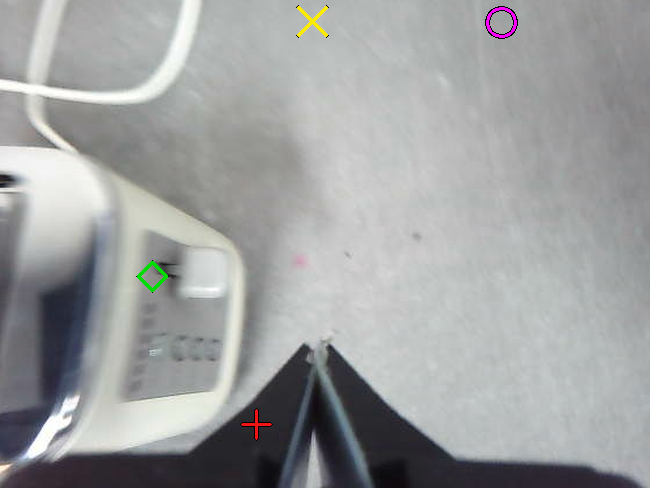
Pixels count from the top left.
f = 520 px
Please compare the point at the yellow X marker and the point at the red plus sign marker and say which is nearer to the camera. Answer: the point at the red plus sign marker
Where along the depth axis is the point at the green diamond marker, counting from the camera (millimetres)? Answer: 261mm
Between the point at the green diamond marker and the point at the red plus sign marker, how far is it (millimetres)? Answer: 189mm
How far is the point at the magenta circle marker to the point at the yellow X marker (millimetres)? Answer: 148mm
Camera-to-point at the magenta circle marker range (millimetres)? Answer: 398mm
